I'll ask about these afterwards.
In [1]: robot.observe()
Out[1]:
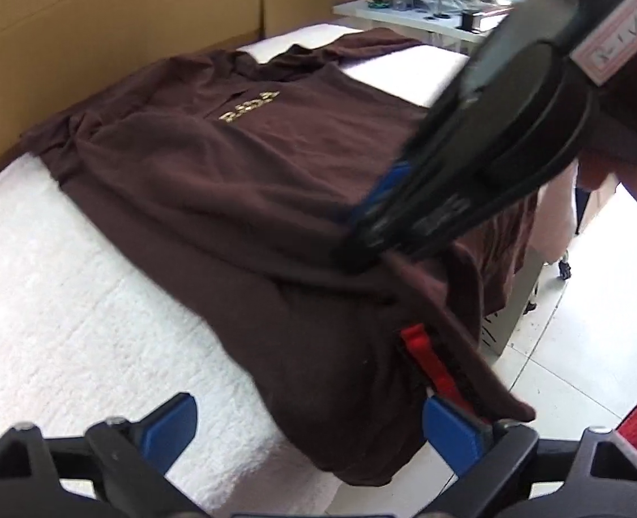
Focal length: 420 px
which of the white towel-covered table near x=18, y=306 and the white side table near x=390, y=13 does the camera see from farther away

the white side table

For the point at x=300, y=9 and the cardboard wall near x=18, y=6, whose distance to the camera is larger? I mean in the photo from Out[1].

the point at x=300, y=9

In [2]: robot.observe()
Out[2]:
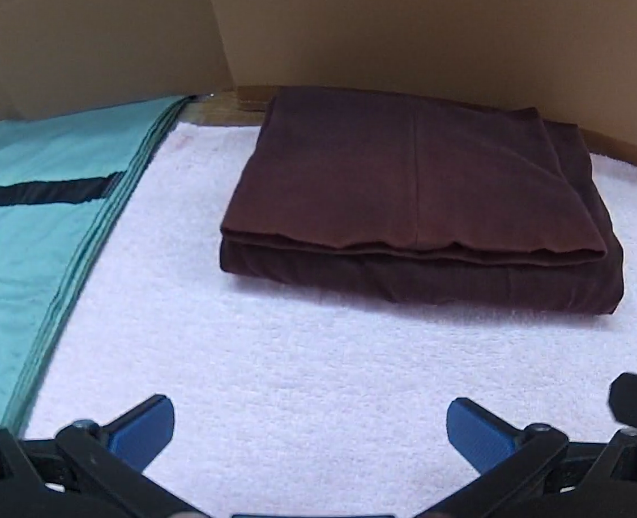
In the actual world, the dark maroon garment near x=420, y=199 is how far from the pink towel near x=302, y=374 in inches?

approx. 4.3 inches

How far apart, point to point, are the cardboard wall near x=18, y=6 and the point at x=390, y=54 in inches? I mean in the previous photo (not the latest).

approx. 16.8 inches

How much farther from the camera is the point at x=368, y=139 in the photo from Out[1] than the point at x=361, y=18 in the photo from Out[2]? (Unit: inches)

2.1 inches

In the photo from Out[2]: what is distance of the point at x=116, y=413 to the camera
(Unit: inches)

approx. 7.7 inches

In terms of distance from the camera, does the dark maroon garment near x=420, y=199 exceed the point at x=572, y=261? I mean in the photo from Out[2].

yes

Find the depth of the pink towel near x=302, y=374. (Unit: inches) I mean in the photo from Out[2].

approx. 8.0 inches

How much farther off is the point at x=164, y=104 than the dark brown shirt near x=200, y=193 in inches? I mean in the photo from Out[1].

approx. 5.4 inches

